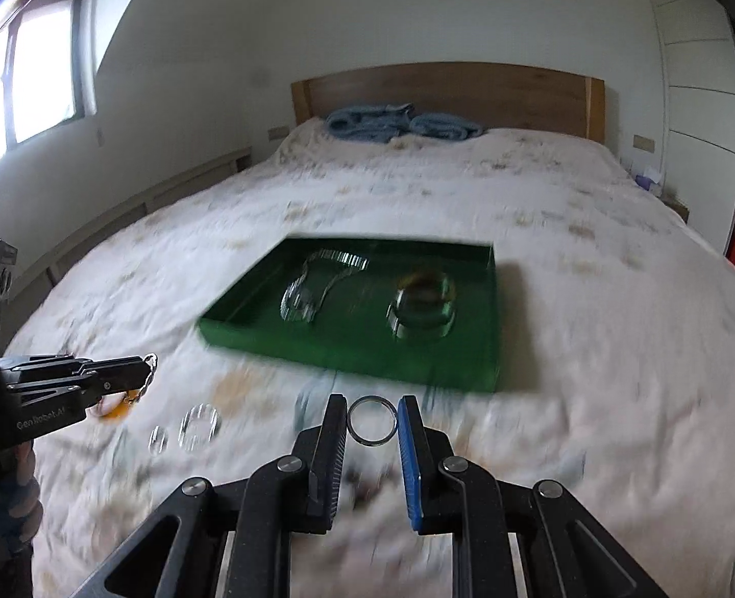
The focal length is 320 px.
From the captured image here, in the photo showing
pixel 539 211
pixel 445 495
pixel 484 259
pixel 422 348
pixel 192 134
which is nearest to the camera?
pixel 445 495

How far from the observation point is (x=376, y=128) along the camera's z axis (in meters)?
1.352

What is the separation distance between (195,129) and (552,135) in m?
1.971

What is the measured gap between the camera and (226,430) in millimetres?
225

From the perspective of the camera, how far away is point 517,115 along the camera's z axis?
4.457 ft

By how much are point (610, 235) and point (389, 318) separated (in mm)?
467

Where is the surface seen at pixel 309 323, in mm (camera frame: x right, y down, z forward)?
(-62, 25, 331)

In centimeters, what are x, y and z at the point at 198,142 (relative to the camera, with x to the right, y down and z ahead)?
(-103.9, -98.1, 157.0)

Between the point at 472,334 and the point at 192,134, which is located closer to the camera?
the point at 472,334

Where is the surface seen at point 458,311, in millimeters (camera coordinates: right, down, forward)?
(96, 12, 323)

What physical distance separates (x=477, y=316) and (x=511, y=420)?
13.1cm

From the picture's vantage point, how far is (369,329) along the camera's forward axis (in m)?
0.313

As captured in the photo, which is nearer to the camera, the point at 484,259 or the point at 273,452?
the point at 273,452

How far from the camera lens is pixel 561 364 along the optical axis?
237 millimetres

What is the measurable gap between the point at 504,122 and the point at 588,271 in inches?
57.78

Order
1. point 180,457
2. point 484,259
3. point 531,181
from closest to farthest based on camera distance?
point 180,457 < point 484,259 < point 531,181

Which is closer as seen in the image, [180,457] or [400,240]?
[180,457]

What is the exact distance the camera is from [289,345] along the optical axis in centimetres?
27.1

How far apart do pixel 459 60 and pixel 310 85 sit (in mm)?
906

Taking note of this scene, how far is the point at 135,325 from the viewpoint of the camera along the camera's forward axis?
14.91 inches

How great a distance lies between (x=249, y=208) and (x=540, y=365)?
30.26 inches

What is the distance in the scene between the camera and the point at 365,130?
1.368m

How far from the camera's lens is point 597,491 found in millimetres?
138
